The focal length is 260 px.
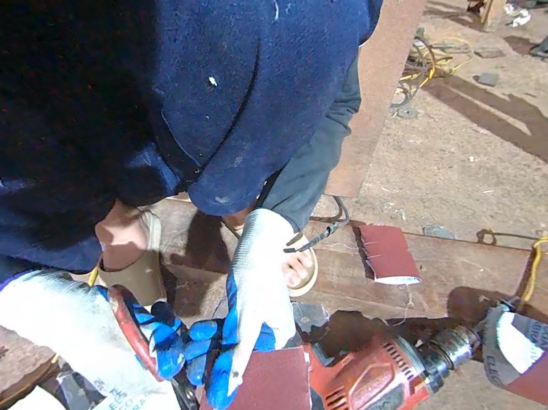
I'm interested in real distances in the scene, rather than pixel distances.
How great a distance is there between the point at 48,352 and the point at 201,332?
1.296ft

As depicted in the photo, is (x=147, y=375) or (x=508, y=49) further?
(x=508, y=49)

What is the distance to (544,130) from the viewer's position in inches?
30.19

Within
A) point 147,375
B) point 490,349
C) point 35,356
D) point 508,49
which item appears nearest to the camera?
point 147,375

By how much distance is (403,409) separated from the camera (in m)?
0.306

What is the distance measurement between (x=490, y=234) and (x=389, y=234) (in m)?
0.242

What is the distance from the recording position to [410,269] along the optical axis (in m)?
0.415

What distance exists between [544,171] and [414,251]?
50.1 centimetres

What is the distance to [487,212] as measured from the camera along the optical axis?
1.889ft

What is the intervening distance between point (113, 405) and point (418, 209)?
65.1 centimetres

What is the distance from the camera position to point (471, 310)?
377mm

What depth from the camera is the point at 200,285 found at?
48.5 centimetres

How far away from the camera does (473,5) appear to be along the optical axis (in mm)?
1595

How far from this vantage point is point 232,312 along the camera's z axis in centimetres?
20.2

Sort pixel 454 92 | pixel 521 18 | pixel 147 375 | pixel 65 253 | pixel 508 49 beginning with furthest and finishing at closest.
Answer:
pixel 521 18 > pixel 508 49 > pixel 454 92 > pixel 65 253 > pixel 147 375

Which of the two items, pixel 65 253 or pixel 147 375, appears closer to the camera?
pixel 147 375

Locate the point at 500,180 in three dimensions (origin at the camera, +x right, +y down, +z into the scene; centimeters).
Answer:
(55.4, -5.9, 63.6)

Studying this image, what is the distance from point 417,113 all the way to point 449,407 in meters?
0.805

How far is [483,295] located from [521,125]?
0.714 m

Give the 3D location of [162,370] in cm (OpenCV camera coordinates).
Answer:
(-7.0, 10.4, 16.3)

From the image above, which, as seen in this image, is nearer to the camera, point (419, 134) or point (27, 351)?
point (27, 351)

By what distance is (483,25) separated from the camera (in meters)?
1.453

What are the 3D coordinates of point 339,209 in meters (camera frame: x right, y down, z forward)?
(0.151, 0.010, 0.596)
